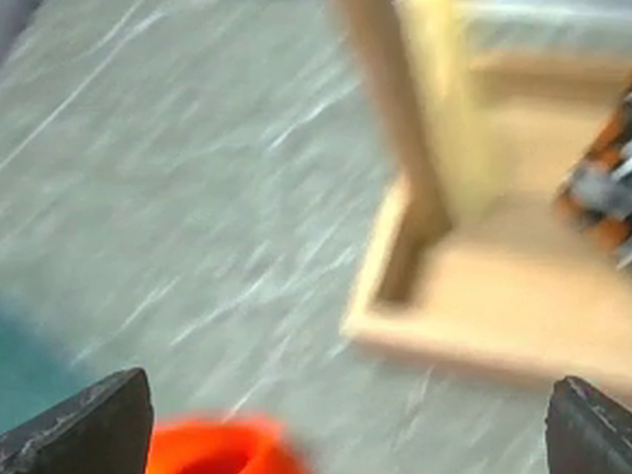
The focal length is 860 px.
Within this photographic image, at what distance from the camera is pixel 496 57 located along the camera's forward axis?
2.045 feet

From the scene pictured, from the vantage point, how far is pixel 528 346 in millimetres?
506

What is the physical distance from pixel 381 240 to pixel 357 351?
0.271 ft

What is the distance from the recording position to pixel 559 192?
0.587m

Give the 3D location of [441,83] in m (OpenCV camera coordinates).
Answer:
(0.081, -0.097, 0.545)

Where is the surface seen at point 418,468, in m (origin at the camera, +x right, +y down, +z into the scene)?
(0.066, 0.150, 0.542)

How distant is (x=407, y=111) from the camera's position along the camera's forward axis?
50.4 cm

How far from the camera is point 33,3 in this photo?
0.931 m

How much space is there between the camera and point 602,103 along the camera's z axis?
2.016 feet

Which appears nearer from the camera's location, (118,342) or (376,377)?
(376,377)

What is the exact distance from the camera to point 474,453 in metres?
0.536

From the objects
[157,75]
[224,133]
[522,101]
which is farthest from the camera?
[157,75]

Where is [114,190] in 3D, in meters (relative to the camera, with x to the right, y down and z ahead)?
(-0.171, -0.039, 0.741)

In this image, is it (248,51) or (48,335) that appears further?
(248,51)

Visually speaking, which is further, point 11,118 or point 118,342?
point 11,118

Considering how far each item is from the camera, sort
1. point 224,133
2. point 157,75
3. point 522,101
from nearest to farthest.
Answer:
point 522,101
point 224,133
point 157,75

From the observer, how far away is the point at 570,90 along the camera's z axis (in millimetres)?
617

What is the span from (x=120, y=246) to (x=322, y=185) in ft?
0.571

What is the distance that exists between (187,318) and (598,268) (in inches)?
11.95

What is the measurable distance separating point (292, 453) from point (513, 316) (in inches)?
6.83

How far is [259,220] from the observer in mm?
679

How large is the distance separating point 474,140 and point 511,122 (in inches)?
2.11

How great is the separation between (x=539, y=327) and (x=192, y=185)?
0.314m
